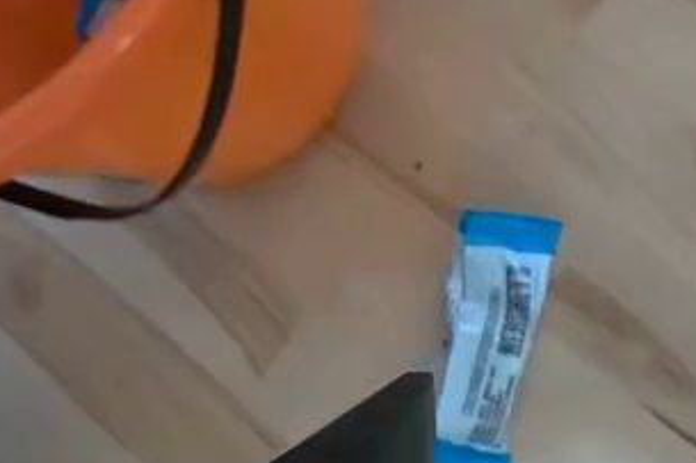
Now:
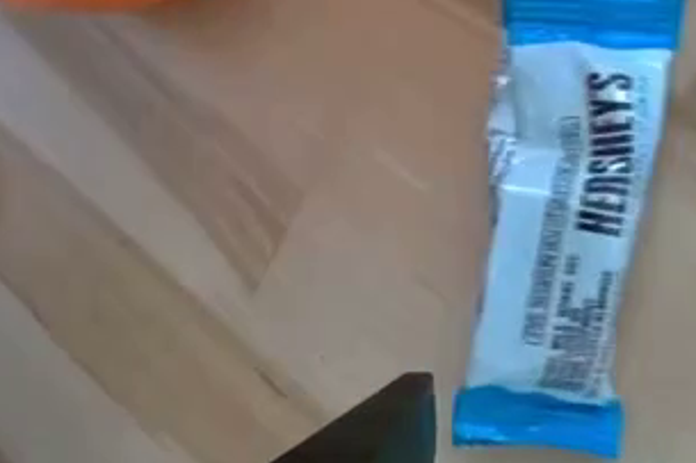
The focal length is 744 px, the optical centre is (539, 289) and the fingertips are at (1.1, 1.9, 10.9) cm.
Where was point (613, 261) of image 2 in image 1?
[515, 369]
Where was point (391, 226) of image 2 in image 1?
[368, 339]
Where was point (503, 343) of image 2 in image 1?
[451, 414]
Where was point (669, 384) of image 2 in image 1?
[540, 442]
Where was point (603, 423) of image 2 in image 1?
out of view
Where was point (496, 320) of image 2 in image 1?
[448, 400]
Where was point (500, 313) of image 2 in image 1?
[451, 396]
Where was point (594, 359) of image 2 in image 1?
[500, 425]
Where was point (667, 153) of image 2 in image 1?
[547, 312]
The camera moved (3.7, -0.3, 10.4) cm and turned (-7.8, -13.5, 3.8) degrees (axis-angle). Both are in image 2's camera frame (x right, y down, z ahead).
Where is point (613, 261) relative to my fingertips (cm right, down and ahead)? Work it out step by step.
In image 1: (515, 369)
Lens distortion: small
With the camera's turn undone = (515, 369) rotated by (7.8, 13.5, -3.8) degrees = (694, 263)
Shift in x = 694 - 613 = 81 px
Pixels from centre = 694 - 539 = 155 px
Depth = (focal length × move right - pixels from centre × move ahead) / shift = (744 × 3.7 - 155 × 10.4) / 81 = (2752.8 - 1612) / 81 = 1140.8 / 81 = 14.1 cm
Right of the camera = (x - centre x) × depth / focal length = (613 - 539) × 14.1 / 744 = 1.4 cm
Down from the camera = (y - centre y) × depth / focal length = (261 - 289) × 14.1 / 744 = -0.5 cm
Offset = (right, down, depth) - fingertips = (1.4, -0.5, 14.1) - (1.1, 1.9, 10.9) = (0.3, -2.4, 3.2) cm
Would the fingertips close on that exact spot? no
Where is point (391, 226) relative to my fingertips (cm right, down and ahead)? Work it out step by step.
In image 1: (368, 339)
Lens distortion: small
With the camera's turn undone = (368, 339) rotated by (7.8, 13.5, -3.8) degrees = (547, 242)
Shift in x = 547 - 391 = 156 px
Pixels from centre = 547 - 539 = 8 px
Depth = (focal length × move right - pixels from centre × move ahead) / shift = (744 × 3.7 - 8 × 10.4) / 156 = (2752.8 - 83.2) / 156 = 2669.6 / 156 = 17.1 cm
Right of the camera = (x - centre x) × depth / focal length = (391 - 539) × 17.1 / 744 = -3.4 cm
Down from the camera = (y - centre y) × depth / focal length = (226 - 289) × 17.1 / 744 = -1.4 cm
Offset = (right, down, depth) - fingertips = (-3.4, -1.4, 17.1) - (1.1, 1.9, 10.9) = (-4.5, -3.3, 6.2) cm
Would the fingertips close on that exact spot? no
